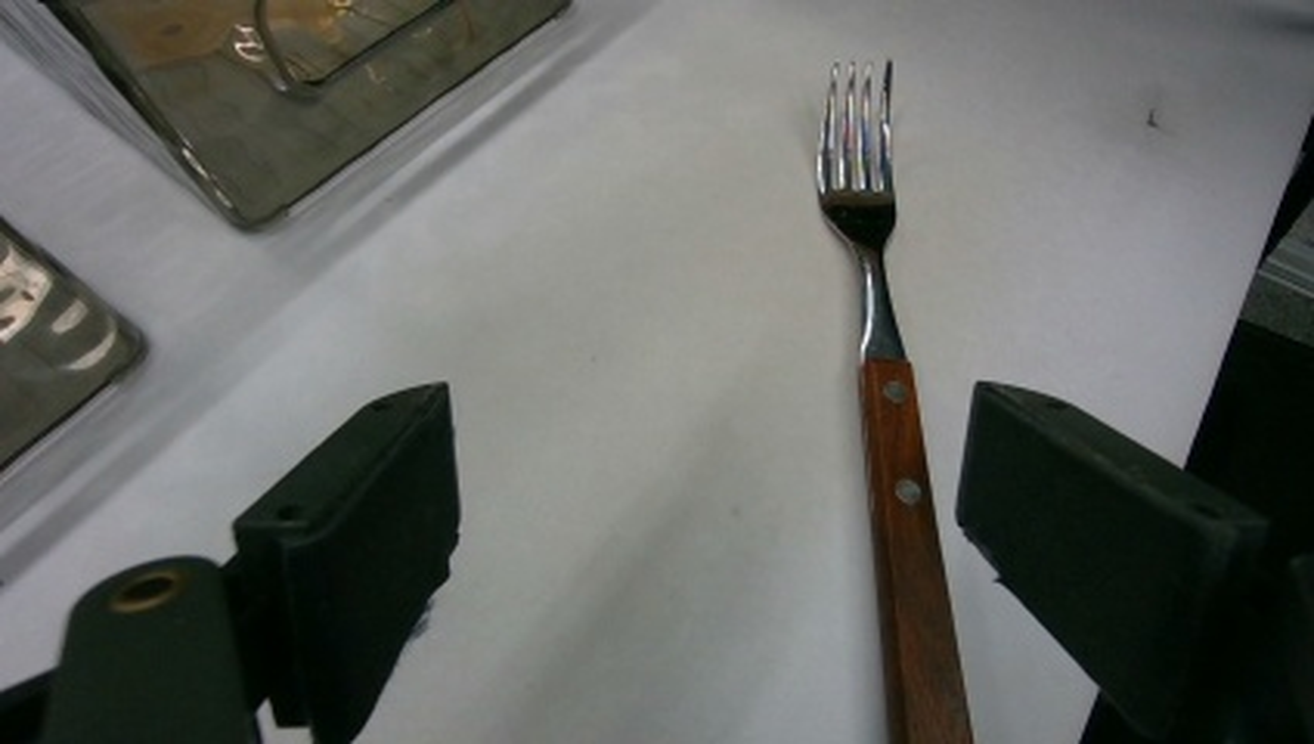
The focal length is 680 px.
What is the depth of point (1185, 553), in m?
0.065
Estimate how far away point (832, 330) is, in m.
0.193
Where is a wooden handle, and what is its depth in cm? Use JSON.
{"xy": [918, 643], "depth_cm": 14.4}
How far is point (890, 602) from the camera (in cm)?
15.0
